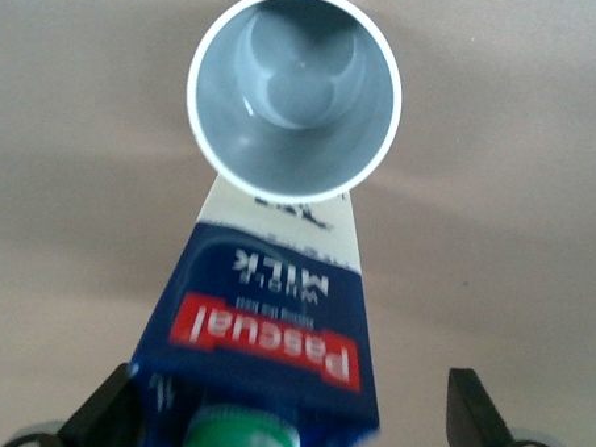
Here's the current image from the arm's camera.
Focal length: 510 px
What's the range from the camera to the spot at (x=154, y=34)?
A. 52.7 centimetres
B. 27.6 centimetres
B
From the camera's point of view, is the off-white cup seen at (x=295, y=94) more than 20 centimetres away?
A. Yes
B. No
A
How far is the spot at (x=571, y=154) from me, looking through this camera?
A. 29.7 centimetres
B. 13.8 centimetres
A
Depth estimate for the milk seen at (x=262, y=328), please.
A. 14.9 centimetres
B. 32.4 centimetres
A
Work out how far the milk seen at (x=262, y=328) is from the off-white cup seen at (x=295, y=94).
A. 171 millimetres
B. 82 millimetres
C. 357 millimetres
A
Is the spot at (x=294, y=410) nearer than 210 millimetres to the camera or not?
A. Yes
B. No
A
